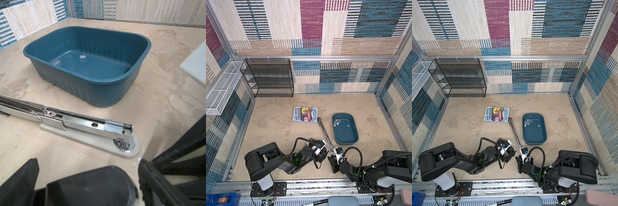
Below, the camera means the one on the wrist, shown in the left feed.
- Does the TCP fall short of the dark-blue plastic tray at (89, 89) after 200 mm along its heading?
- No.
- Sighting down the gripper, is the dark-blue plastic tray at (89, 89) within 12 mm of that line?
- No.
